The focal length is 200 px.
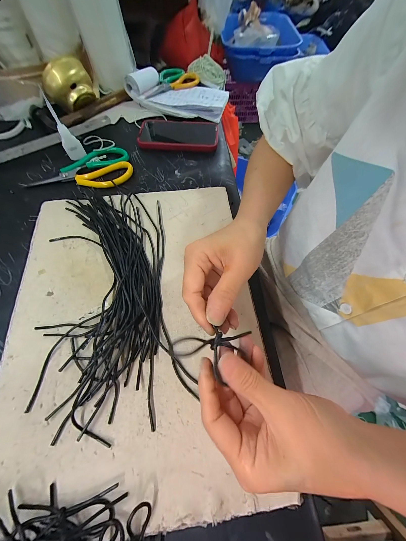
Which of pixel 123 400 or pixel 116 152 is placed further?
pixel 116 152

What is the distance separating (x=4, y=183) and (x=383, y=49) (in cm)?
55.8

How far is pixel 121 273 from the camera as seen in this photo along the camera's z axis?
0.253 metres

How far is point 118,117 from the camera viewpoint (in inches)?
18.04

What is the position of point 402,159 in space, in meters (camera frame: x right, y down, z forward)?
(0.163, -0.091, 0.159)

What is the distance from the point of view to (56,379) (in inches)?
8.44

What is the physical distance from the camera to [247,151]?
5.574 ft

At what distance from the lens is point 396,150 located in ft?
0.528

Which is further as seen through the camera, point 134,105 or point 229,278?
point 134,105

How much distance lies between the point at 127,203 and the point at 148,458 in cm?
32.1

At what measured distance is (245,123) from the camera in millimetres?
1949

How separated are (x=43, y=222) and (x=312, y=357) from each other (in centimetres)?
47.9

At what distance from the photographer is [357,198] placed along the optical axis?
193mm

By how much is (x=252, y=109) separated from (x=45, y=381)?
2525 mm

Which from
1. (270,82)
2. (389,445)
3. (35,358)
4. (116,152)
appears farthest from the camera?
(116,152)

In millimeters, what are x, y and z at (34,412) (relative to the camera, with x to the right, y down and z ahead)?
(-171, 144, 201)

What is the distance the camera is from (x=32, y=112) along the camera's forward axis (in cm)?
43.0

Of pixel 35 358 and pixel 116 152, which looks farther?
pixel 116 152

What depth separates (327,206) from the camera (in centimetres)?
21.3

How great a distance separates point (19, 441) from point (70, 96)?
59.2 centimetres

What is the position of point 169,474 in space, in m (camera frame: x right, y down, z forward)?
(-0.031, 0.189, 0.182)

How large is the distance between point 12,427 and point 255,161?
40.4 centimetres

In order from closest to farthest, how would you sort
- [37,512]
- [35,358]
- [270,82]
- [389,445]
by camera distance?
[389,445] < [37,512] < [35,358] < [270,82]
